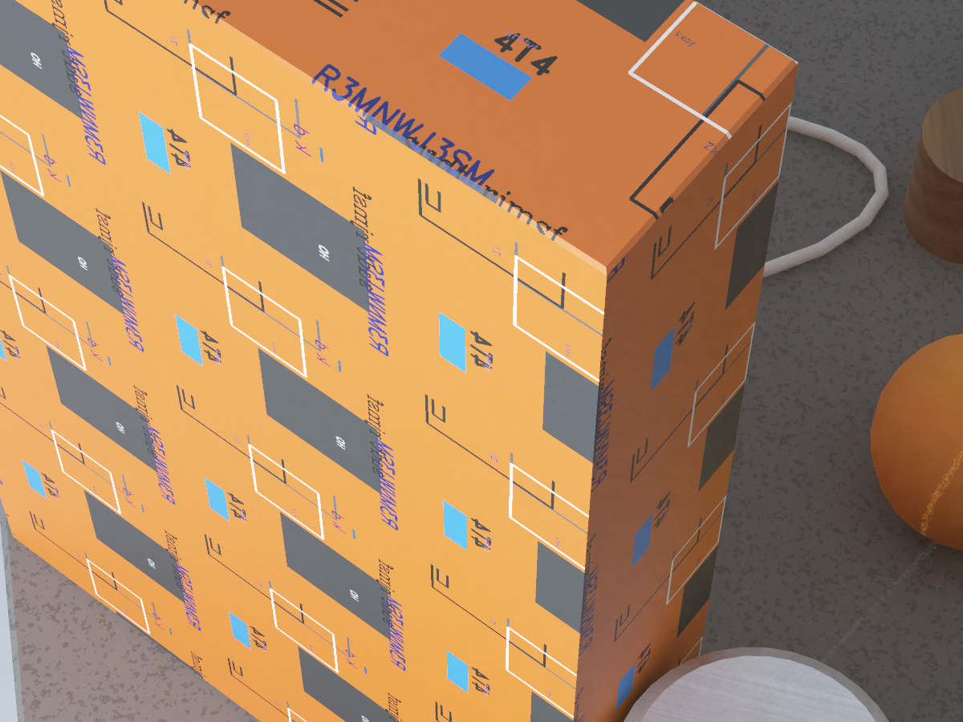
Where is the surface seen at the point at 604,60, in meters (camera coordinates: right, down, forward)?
(0.020, -0.049, 0.446)

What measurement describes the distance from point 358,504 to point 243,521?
0.203 ft

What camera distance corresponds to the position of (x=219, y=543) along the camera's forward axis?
2.113ft

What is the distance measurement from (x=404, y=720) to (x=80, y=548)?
12.0cm

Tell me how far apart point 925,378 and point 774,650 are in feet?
0.461

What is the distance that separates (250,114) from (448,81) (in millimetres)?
41

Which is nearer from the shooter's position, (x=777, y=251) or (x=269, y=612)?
(x=269, y=612)

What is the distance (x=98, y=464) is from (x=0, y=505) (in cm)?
11.3

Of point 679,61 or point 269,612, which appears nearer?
point 679,61

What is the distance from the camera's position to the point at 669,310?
1.527ft

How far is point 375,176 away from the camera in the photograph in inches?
17.85

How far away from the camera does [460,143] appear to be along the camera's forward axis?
0.438 m

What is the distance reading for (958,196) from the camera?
2.551 feet

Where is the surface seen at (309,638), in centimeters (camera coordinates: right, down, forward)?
(-4.1, 6.7, 65.1)

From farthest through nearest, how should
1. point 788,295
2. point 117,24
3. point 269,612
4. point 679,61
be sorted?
point 788,295 → point 269,612 → point 117,24 → point 679,61

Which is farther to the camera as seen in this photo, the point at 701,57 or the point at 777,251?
the point at 777,251

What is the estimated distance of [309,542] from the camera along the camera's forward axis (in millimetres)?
603

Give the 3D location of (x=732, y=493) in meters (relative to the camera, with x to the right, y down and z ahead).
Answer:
(0.071, 0.037, 0.765)

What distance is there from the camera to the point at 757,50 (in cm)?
44.7

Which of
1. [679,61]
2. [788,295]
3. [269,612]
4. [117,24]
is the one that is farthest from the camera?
[788,295]

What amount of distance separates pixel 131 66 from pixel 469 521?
11.5 centimetres

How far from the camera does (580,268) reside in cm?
43.0

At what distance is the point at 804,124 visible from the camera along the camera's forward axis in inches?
32.51
